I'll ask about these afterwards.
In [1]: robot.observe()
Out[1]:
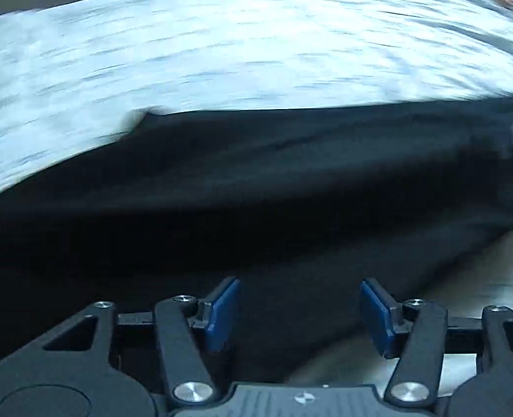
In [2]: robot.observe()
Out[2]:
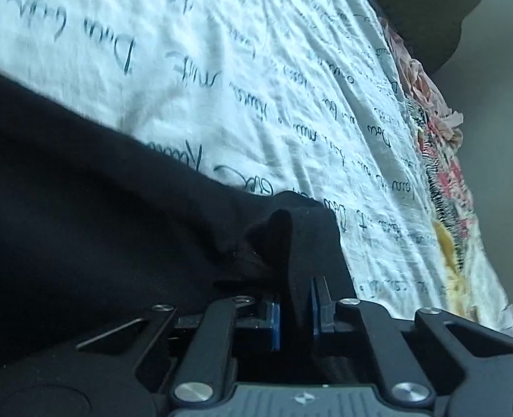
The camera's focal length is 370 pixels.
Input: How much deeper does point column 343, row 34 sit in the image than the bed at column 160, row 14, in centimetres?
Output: 31.8 centimeters
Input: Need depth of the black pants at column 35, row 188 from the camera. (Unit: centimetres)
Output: 12.0 centimeters
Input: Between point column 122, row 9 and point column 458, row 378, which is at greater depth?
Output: point column 122, row 9
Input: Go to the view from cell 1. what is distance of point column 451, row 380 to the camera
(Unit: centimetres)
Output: 14.9 centimeters
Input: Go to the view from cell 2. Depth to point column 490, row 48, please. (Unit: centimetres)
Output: 178.4 centimeters
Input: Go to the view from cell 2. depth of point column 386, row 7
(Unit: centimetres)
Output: 146.1 centimeters
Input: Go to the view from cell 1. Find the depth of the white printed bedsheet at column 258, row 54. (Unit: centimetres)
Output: 40.6 centimeters
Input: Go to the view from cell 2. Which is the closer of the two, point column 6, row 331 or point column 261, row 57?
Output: point column 6, row 331
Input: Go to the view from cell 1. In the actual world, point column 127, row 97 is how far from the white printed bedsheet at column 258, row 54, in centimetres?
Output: 16.0 centimeters
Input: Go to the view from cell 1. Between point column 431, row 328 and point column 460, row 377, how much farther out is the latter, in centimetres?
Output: 6.8 centimeters
